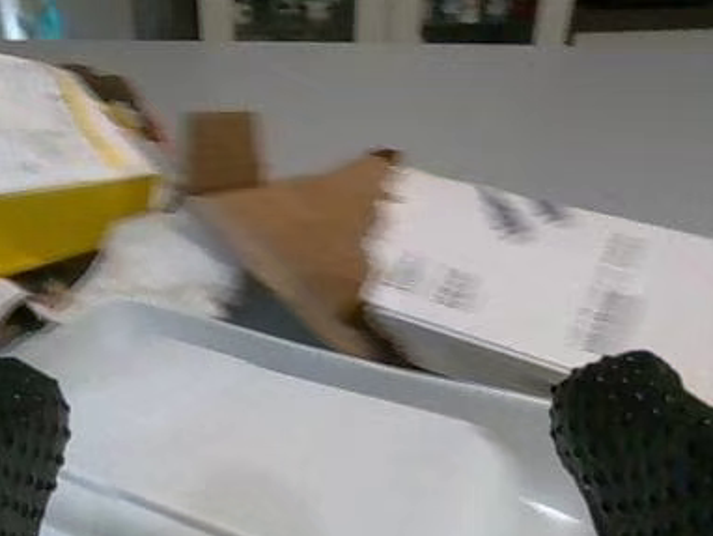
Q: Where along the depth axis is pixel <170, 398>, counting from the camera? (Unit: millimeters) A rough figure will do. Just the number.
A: 170
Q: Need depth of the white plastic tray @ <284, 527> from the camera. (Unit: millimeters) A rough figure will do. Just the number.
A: 138
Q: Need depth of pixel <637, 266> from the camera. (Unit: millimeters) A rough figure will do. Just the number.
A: 217
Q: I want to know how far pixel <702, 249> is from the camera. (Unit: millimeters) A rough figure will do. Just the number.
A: 225
